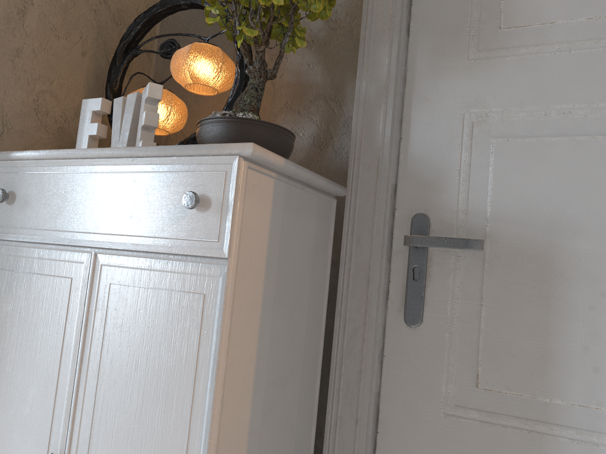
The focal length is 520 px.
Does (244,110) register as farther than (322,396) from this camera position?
No

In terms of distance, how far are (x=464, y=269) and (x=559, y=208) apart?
0.21 metres

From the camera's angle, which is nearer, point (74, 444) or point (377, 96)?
point (74, 444)

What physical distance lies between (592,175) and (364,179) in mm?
429

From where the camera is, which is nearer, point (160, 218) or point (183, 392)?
point (183, 392)

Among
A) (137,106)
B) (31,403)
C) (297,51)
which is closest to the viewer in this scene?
(31,403)

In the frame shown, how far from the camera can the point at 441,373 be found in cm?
101

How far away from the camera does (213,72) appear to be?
1.14 meters

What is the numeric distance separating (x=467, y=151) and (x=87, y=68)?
36.9 inches

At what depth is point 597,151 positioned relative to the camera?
0.95 m

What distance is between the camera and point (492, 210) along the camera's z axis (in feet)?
3.32

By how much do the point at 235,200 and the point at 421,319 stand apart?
1.53 feet

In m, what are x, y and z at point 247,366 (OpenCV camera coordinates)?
(-0.12, 0.22, 0.83)

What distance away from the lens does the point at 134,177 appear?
0.88 m

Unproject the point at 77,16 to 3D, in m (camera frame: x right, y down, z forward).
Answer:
(-0.60, -0.51, 1.26)

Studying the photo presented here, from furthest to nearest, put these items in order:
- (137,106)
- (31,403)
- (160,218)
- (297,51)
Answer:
(297,51)
(137,106)
(31,403)
(160,218)

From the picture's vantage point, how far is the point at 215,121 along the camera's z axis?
948 millimetres

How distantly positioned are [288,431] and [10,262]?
62 centimetres

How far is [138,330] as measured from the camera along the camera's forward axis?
844 millimetres

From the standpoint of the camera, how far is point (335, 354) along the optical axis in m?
1.07

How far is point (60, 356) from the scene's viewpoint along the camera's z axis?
915 mm

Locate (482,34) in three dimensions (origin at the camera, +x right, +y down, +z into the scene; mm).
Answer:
(320, -393, 1068)

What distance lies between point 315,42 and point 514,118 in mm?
518
